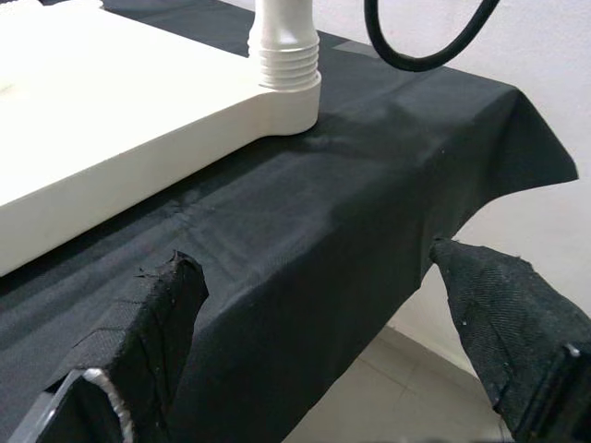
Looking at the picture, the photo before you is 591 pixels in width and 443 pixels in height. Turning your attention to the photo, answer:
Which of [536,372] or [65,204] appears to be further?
[65,204]

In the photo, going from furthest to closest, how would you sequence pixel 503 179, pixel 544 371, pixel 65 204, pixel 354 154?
pixel 503 179 → pixel 354 154 → pixel 65 204 → pixel 544 371

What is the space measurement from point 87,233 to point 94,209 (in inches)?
0.55

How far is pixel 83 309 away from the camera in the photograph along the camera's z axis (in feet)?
0.569

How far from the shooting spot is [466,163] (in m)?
0.324

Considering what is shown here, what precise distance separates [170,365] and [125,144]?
0.172 meters

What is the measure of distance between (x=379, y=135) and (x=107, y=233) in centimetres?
20.8

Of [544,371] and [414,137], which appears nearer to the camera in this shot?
[544,371]

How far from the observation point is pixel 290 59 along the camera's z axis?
0.260 m

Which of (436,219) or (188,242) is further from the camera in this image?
(436,219)

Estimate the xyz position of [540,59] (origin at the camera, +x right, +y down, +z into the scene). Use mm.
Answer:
(284, -189, 428)

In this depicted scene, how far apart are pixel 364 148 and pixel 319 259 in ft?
0.367

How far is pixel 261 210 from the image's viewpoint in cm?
22.8

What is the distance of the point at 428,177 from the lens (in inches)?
11.08

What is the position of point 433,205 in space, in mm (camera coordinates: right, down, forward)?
(110, -13, 298)

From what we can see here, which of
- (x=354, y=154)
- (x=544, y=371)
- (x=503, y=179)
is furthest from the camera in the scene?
(x=503, y=179)

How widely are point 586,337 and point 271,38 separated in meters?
0.249

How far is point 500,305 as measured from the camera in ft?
0.253

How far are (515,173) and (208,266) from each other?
337mm

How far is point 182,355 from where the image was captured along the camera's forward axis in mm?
87

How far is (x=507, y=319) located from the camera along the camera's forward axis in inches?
2.94

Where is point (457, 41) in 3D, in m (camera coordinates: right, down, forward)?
(0.136, -0.151, 0.310)

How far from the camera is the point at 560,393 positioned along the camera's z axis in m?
0.063
